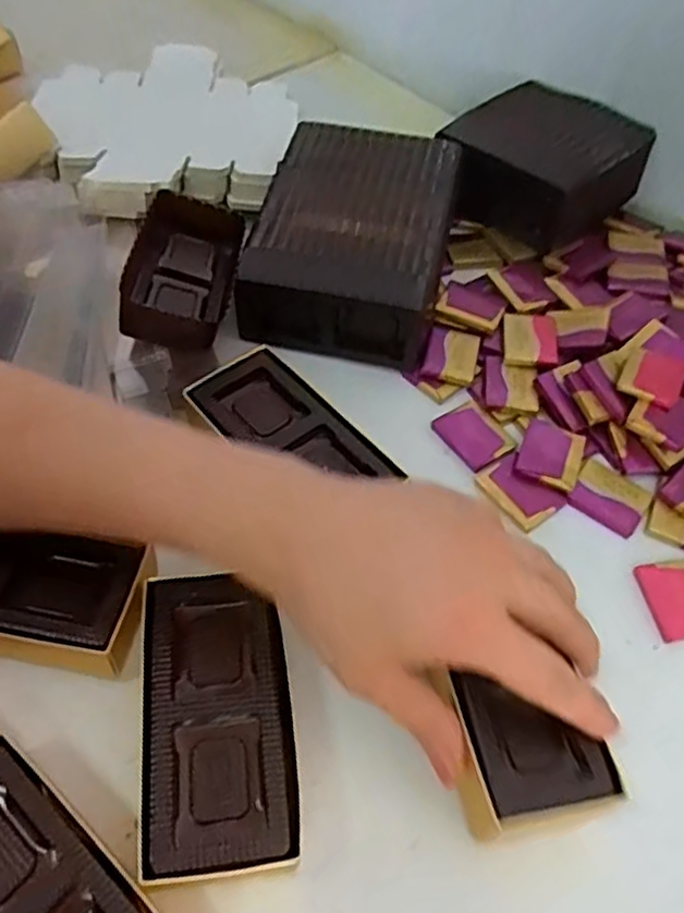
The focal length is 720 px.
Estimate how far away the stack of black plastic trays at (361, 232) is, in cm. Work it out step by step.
Edges: (362, 128), (319, 354)
Physical size ≈ 14.3 cm
Size in pixels = √((362 - 319)² + (354 - 128)²) = 230 px
Distance = focal length · physical size / size in pixels = 720 · 14.3 / 230 = 44.8 cm
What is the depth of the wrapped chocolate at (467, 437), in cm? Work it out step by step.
Edges: (449, 411), (496, 460)
Physical size ≈ 3.8 cm
Size in pixels = √((496 - 449)² + (460 - 411)²) = 68 px
Distance = focal length · physical size / size in pixels = 720 · 3.8 / 68 = 40.2 cm
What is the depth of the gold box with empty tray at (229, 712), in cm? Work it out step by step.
Edges: (208, 574), (220, 877)
Physical size ≈ 12.2 cm
Size in pixels = √((220 - 208)² + (877 - 574)²) = 303 px
Distance = focal length · physical size / size in pixels = 720 · 12.2 / 303 = 29.0 cm
